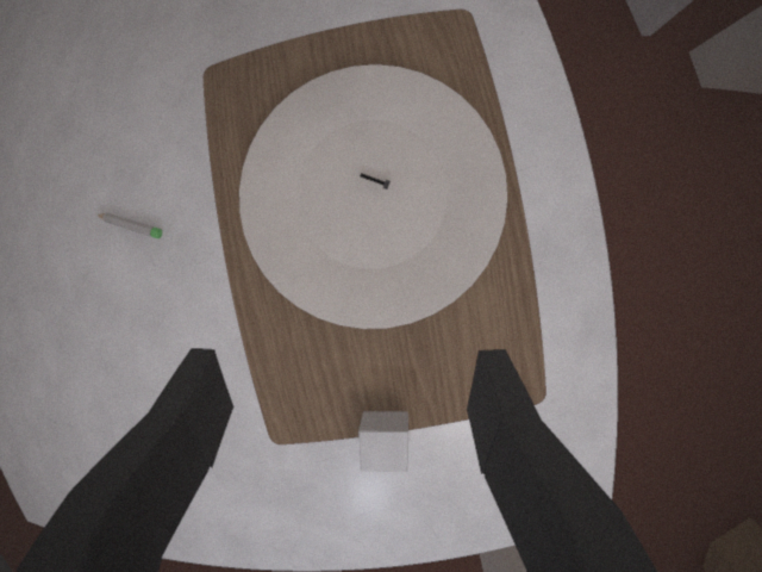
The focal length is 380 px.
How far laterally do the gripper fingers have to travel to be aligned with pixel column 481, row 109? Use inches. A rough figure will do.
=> right 4 in
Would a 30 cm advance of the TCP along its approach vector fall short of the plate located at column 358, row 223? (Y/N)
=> N
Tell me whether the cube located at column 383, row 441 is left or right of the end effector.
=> right
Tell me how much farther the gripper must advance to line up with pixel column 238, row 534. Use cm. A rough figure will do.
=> 8 cm
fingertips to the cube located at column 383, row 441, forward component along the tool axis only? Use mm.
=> 102 mm
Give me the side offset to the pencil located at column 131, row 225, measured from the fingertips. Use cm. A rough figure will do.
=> left 22 cm
